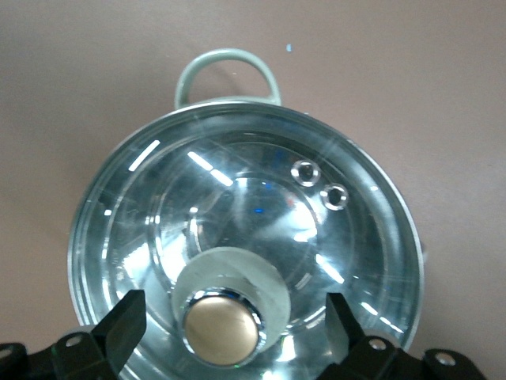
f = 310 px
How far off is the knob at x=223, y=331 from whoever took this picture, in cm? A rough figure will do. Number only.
14
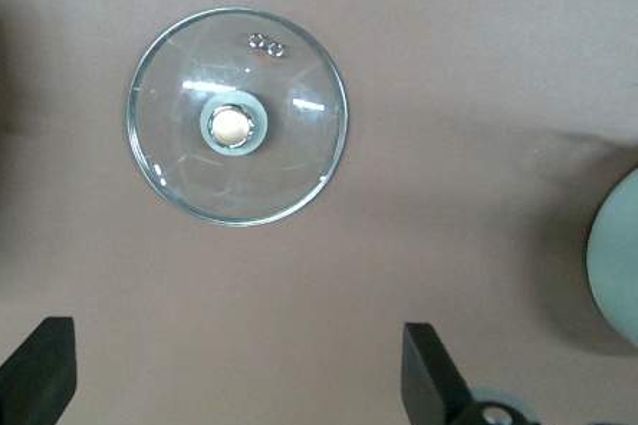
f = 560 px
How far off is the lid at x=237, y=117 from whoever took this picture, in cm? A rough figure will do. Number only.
56
